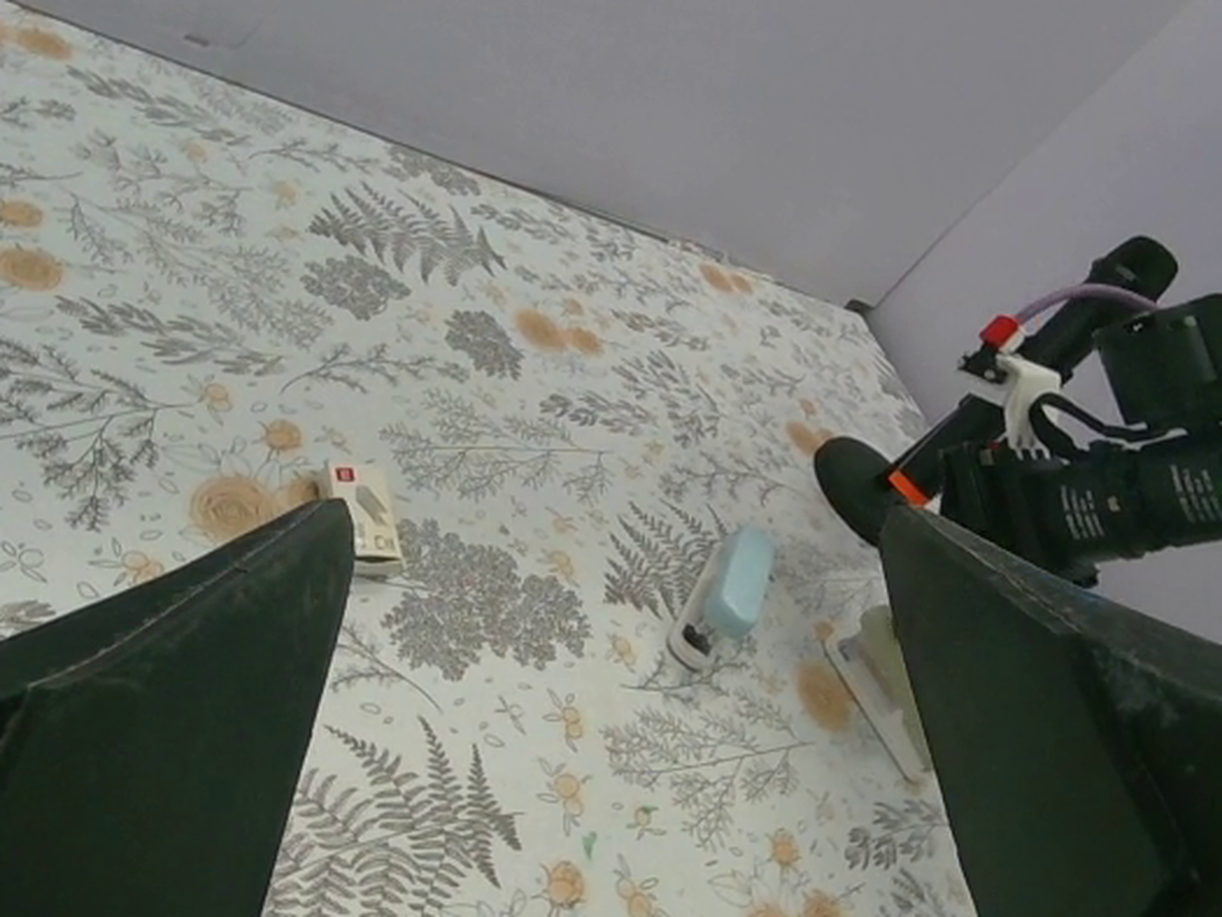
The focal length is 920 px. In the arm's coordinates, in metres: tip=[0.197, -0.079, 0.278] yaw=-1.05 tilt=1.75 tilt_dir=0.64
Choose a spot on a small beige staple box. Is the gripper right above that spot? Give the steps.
Small beige staple box: at (382, 543)
Going straight down, the gripper lands: below the image
Gap right in the image ~ 0.024 m
Gap up in the image ~ 0.194 m
Image right, in the arm's axes = (cos(yaw), sin(yaw)) = (cos(-1.05), sin(-1.05)) = (0.498, -0.867)
Image up, in the arm's axes = (-sin(yaw), cos(yaw)) = (0.867, 0.498)
Move = gap right * image right + gap up * image up = 0.024 * (0.498, -0.867) + 0.194 * (0.867, 0.498) = (0.180, 0.076) m
Goal = tip + move = (0.197, -0.079) + (0.180, 0.076) = (0.377, -0.003) m
Length of the move = sqrt(0.180**2 + 0.076**2) = 0.195 m
Lined up (within 0.02 m)? 0.195 >= 0.02, so no
